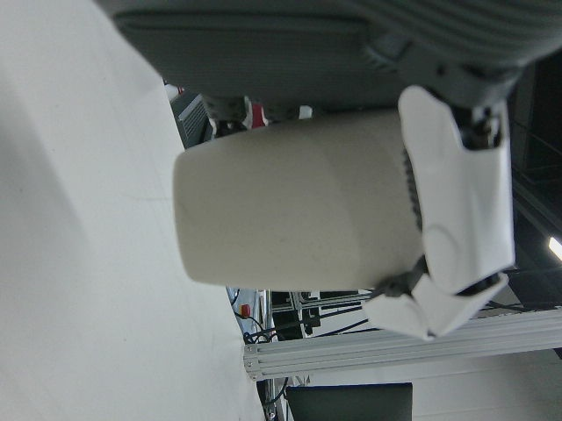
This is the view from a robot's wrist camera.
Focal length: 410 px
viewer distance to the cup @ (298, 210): 11.4 centimeters
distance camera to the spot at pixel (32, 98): 26.7 centimeters
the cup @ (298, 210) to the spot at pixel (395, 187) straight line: 2.7 centimeters
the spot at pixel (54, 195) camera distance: 27.5 centimeters
